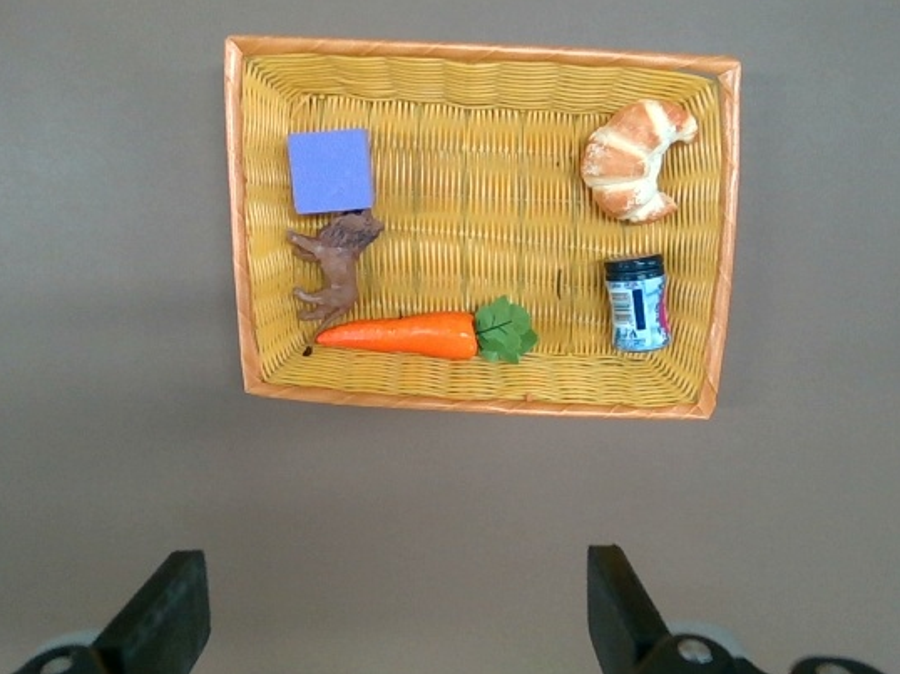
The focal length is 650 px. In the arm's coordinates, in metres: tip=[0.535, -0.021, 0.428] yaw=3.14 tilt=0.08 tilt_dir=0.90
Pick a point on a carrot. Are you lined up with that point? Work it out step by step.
Carrot: at (440, 335)
Going straight down, the gripper lands at: (447, 306)
Error right in the picture ≈ -0.005 m
Error up in the picture ≈ -0.020 m
Picture right, in the arm's axes = (cos(yaw), sin(yaw)) = (cos(3.14), sin(3.14)) = (-1.000, 0.002)
Picture up, in the arm's axes = (-sin(yaw), cos(yaw)) = (-0.002, -1.000)
Move = error right × picture right + error up × picture up = -0.005 × (-1.000, 0.002) + (-0.020) × (-0.002, -1.000) = (0.005, 0.020) m
Goal = tip + move = (0.535, -0.021) + (0.005, 0.020) = (0.540, -0.001) m
Distance to move = √(0.005² + 0.020²) = 0.021 m
Lined up (within 0.02 m)? 0.021 ≥ 0.02, so no
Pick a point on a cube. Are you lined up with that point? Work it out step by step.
Cube: at (332, 159)
Going straight down, the gripper lands at: (447, 306)
Error right in the picture ≈ -0.085 m
Error up in the picture ≈ 0.125 m
Picture right, in the arm's axes = (cos(yaw), sin(yaw)) = (cos(3.14), sin(3.14)) = (-1.000, 0.002)
Picture up, in the arm's axes = (-sin(yaw), cos(yaw)) = (-0.002, -1.000)
Move = error right × picture right + error up × picture up = -0.085 × (-1.000, 0.002) + 0.125 × (-0.002, -1.000) = (0.085, -0.125) m
Goal = tip + move = (0.535, -0.021) + (0.085, -0.125) = (0.620, -0.146) m
Distance to move = √(0.085² + (-0.125)²) = 0.151 m
Lined up (within 0.02 m)? 0.151 ≥ 0.02, so no
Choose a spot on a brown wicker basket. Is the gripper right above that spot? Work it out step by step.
Brown wicker basket: at (477, 127)
Going straight down, the gripper lands at: (447, 306)
Error right in the picture ≈ 0.028 m
Error up in the picture ≈ 0.154 m
Picture right, in the arm's axes = (cos(yaw), sin(yaw)) = (cos(3.14), sin(3.14)) = (-1.000, 0.002)
Picture up, in the arm's axes = (-sin(yaw), cos(yaw)) = (-0.002, -1.000)
Move = error right × picture right + error up × picture up = 0.028 × (-1.000, 0.002) + 0.154 × (-0.002, -1.000) = (-0.028, -0.154) m
Goal = tip + move = (0.535, -0.021) + (-0.028, -0.154) = (0.507, -0.175) m
Distance to move = √((-0.028)² + (-0.154)²) = 0.157 m
Lined up (within 0.02 m)? 0.157 ≥ 0.02, so no
